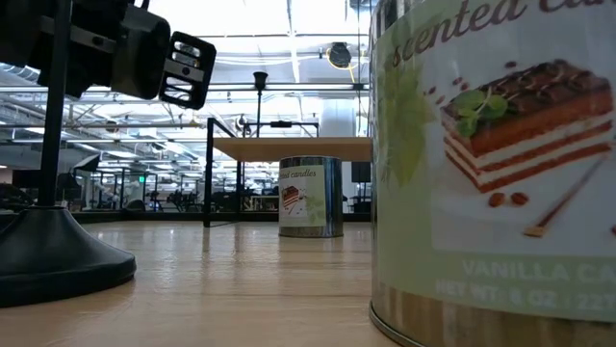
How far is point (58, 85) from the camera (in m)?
0.304
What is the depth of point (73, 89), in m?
0.311
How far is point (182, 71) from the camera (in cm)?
25.1
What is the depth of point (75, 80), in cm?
31.0
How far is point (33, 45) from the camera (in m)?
0.202
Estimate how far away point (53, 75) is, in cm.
30.0
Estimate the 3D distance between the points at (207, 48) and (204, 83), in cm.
2.9
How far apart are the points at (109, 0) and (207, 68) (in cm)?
8.1
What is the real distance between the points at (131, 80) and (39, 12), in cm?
8.2
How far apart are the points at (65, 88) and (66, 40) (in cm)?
11.5
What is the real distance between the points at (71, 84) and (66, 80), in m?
0.005
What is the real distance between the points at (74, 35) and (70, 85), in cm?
12.8
